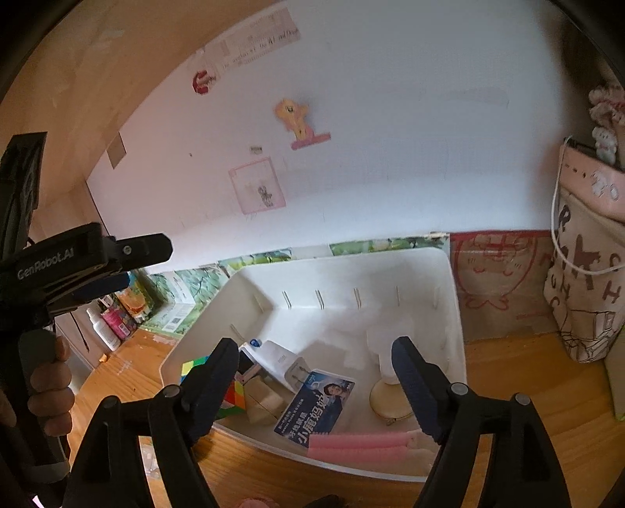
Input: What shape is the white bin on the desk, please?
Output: Rectangular with rounded corners
Input: which one is more distant the point @ x=359, y=443 or the spot at x=518, y=267
Output: It would be the spot at x=518, y=267.
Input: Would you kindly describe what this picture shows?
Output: A black gripper reaches over a wooden desk towards a white plastic bin holding assorted small items, with a sticker-dotted white wall behind it.
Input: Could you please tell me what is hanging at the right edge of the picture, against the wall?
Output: It is a light-coloured fabric bag with dark printed designs and a white cord.
Input: Is the spot at x=144, y=301 located more distant from the camera compared to the spot at x=212, y=440? True or false?
Output: True
Input: What's the distance to the spot at x=392, y=243 from the camera position? No need to be exact.
Output: Depth: 287 millimeters.
